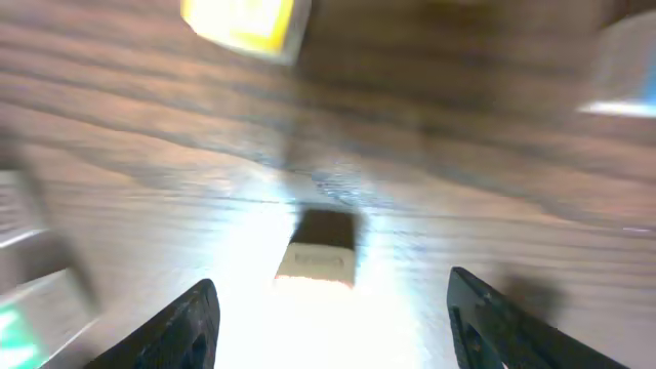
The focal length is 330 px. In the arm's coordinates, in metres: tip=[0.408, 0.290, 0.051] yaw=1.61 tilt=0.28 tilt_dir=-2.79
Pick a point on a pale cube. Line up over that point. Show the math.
Pale cube: at (320, 251)
Going straight down, the gripper lands at: (332, 260)
Error right in the picture ≈ -0.006 m
Error up in the picture ≈ -0.001 m
Picture right, in the arm's axes = (cos(yaw), sin(yaw)) = (cos(1.61), sin(1.61)) = (-0.039, 0.999)
Picture up, in the arm's axes = (-sin(yaw), cos(yaw)) = (-0.999, -0.039)
Move = error right × picture right + error up × picture up = -0.006 × (-0.039, 0.999) + (-0.001) × (-0.999, -0.039) = (0.001, -0.006) m
Target = tip + move = (0.408, 0.290) + (0.001, -0.006) = (0.409, 0.284) m
Distance to move = √(0.001² + (-0.006)²) = 0.006 m
Lined up before moving (within 0.02 m)? 0.006 < 0.02, so yes
